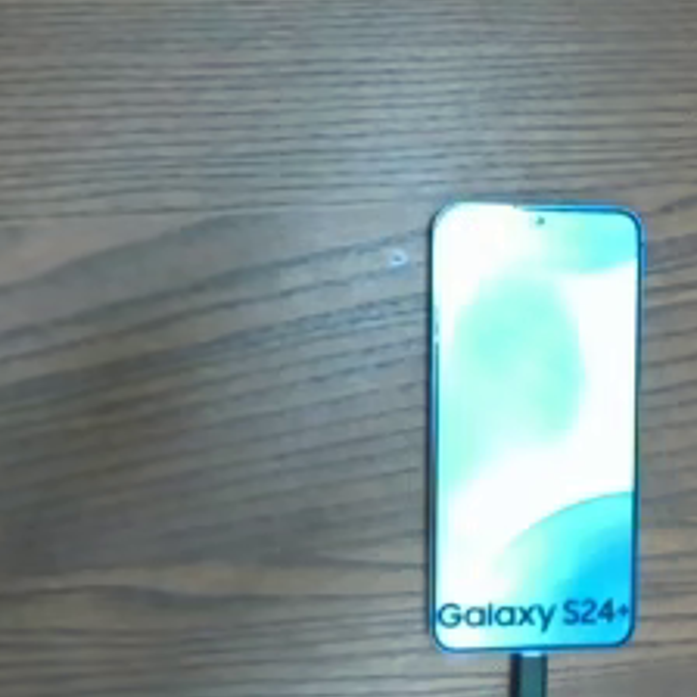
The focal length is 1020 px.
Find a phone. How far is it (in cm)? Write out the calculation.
Location: (536, 266)
Edges: (536, 206), (536, 648)
Span in pixels = 648 − 206 = 442 px
Actual span ≈ 15.7 cm
Depth = focal length × actual span / span in pixels = 1020 × 15.7 / 442 = 36.2 cm
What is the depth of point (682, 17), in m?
0.37
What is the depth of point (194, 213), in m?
0.35
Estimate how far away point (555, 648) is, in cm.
36.4
